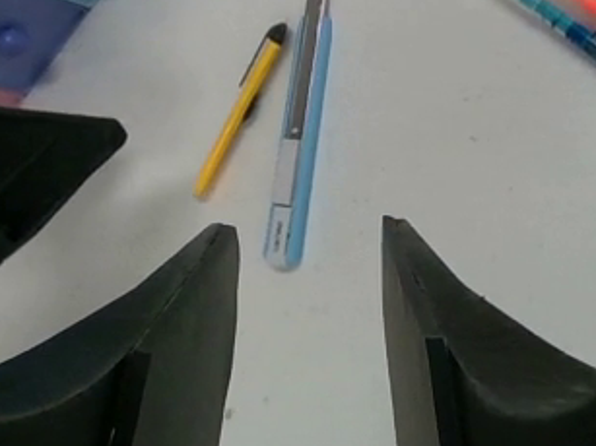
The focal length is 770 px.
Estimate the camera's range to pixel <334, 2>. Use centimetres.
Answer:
37.5 cm.
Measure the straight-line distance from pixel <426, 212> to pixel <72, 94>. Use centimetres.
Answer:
25.2 cm.
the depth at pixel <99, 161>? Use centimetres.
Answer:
34.6 cm.
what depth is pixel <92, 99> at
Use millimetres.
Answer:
469 mm.
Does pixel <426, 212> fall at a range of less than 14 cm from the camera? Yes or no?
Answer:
No.
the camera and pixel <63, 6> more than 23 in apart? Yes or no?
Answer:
No.
